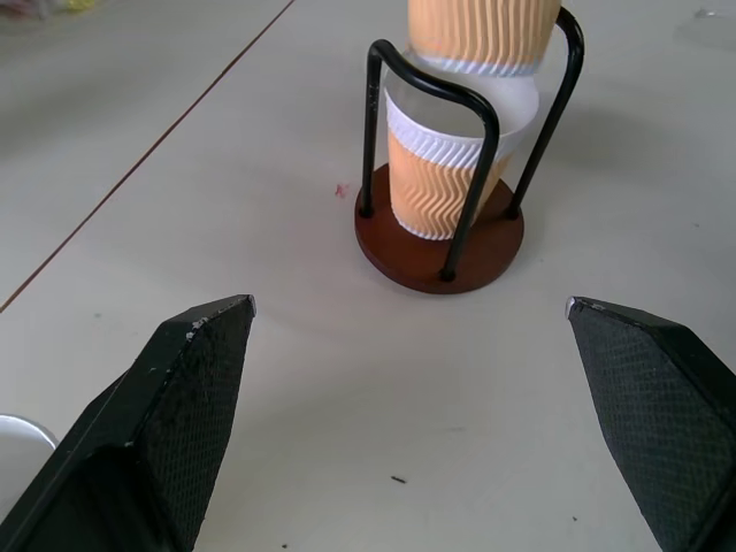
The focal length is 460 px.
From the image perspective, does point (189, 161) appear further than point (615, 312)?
Yes

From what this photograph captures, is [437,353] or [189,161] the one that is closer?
[437,353]

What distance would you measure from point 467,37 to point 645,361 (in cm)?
14.0

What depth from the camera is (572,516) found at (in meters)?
0.199

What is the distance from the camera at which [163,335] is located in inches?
2.92

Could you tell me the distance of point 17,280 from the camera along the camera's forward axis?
25.4cm

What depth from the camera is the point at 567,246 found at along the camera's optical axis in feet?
0.900

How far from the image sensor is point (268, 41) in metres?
0.373

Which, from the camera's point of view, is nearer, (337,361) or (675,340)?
(675,340)

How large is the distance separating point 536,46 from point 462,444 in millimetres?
176

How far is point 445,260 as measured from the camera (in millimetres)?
244

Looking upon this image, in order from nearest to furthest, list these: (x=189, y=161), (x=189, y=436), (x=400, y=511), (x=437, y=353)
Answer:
(x=189, y=436) → (x=400, y=511) → (x=437, y=353) → (x=189, y=161)

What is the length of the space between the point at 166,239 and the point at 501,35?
0.693 ft

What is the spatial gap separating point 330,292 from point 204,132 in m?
0.158

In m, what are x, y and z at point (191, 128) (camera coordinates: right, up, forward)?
(-0.125, 0.106, 0.320)

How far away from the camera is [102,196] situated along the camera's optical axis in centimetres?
28.7

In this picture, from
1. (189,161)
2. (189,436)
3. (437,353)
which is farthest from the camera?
(189,161)

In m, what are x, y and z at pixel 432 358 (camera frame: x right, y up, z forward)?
(0.034, -0.042, 0.238)

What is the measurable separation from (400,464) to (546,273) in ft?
0.452

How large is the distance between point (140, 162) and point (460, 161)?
22.5 cm

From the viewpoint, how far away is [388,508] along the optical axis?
20.1cm

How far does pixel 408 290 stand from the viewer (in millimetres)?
259

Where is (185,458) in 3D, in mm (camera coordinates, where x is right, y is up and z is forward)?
(-28, -27, 68)
